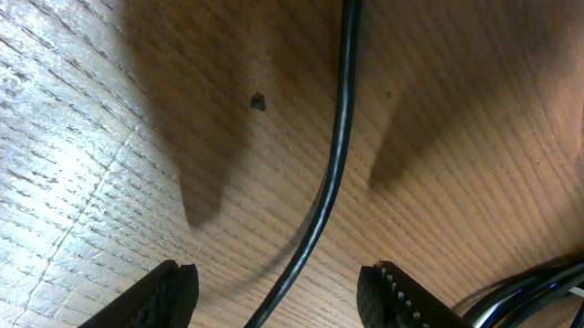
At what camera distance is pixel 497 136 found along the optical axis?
115 mm

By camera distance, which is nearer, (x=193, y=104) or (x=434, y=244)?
(x=193, y=104)

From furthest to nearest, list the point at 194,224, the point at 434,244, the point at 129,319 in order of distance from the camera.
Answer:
the point at 434,244
the point at 194,224
the point at 129,319

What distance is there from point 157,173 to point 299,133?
39 millimetres

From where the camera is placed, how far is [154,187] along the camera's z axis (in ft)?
0.308

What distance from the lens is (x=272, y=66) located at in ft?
0.272

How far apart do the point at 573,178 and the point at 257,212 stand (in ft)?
0.395

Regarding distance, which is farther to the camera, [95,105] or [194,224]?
[194,224]

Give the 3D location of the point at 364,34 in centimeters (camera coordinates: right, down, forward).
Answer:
(1.7, -3.0, 8.4)

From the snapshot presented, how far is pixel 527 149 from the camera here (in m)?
0.122

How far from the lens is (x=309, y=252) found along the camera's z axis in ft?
0.392

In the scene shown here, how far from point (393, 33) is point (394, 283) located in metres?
0.058

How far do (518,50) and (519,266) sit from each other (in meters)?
0.113

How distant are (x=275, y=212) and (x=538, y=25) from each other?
88 mm

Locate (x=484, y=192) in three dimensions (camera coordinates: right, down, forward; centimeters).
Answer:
(6.8, 1.0, 13.0)

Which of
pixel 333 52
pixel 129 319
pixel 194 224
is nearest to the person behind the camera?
pixel 129 319

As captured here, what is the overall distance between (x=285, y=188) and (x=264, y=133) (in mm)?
20

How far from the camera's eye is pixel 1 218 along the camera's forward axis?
88 mm

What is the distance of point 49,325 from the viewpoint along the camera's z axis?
11.5 cm

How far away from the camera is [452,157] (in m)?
0.115

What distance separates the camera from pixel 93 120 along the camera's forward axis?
0.080 metres

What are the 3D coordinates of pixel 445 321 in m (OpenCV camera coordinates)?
(0.027, 0.028, 0.064)

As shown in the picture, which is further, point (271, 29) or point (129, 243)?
point (129, 243)
